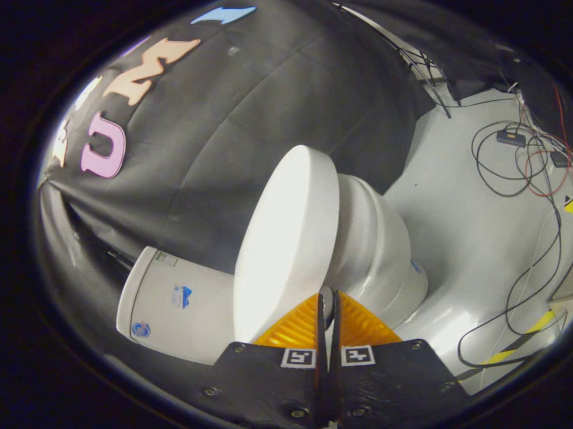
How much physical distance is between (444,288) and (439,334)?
140 mm

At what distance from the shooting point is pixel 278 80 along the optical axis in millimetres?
489

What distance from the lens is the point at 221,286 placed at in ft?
1.663

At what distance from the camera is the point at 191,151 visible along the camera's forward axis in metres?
0.603

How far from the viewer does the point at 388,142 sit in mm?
631

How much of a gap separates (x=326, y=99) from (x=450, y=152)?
1.654 ft

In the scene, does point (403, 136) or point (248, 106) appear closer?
point (248, 106)

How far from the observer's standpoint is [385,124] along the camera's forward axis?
59.1 cm

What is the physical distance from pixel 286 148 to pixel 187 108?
0.407m

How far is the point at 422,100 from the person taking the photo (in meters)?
0.570

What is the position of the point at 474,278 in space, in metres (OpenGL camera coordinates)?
(0.425, -0.172, -0.270)

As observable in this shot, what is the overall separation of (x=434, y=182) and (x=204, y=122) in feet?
2.726

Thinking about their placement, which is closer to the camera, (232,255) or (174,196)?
(174,196)

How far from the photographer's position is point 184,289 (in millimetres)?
432

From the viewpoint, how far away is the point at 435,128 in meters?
0.594

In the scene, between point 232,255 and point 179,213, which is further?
point 232,255

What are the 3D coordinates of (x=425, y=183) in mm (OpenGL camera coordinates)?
(492, 137, -571)
